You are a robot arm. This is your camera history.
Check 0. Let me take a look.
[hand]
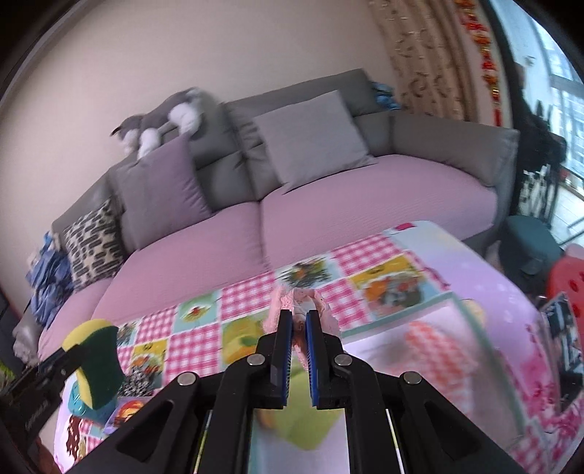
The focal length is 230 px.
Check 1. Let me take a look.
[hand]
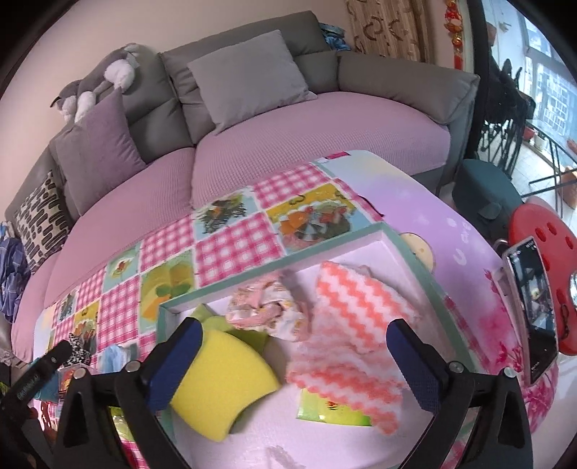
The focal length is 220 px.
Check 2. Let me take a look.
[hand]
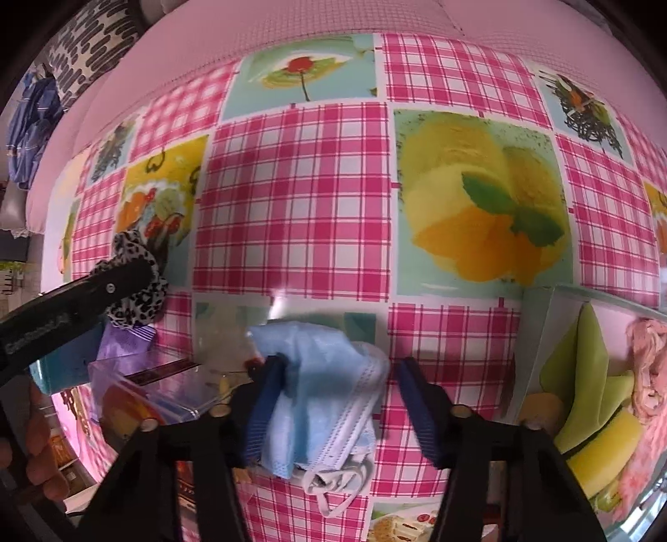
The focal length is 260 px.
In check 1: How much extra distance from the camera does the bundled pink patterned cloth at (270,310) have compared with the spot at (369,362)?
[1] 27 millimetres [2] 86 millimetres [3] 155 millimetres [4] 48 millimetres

[4] 48 millimetres

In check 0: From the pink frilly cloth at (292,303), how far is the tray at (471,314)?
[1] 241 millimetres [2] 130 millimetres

[1] 241 millimetres

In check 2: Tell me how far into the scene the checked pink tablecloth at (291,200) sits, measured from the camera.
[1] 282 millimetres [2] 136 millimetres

[2] 136 millimetres

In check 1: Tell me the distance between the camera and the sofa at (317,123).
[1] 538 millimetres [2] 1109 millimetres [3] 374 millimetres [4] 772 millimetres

[1] 538 millimetres

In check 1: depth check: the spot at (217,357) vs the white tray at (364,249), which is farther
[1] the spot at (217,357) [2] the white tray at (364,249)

[2] the white tray at (364,249)

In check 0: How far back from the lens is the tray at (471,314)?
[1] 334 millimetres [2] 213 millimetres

[2] 213 millimetres

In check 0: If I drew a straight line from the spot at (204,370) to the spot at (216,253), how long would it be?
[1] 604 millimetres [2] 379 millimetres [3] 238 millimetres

[2] 379 millimetres

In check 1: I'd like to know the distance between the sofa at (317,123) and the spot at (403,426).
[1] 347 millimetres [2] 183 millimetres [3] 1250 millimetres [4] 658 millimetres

[4] 658 millimetres

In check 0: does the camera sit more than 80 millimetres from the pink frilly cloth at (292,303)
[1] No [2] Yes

[2] Yes

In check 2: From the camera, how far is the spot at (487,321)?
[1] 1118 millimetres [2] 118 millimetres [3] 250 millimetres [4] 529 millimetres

[2] 118 millimetres

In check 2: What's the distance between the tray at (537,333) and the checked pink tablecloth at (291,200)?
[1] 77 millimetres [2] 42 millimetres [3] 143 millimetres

[3] 143 millimetres

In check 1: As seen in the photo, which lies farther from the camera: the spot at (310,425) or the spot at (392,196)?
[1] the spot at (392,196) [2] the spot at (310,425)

[1] the spot at (392,196)

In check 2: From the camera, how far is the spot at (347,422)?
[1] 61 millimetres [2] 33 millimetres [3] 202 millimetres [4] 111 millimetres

[4] 111 millimetres

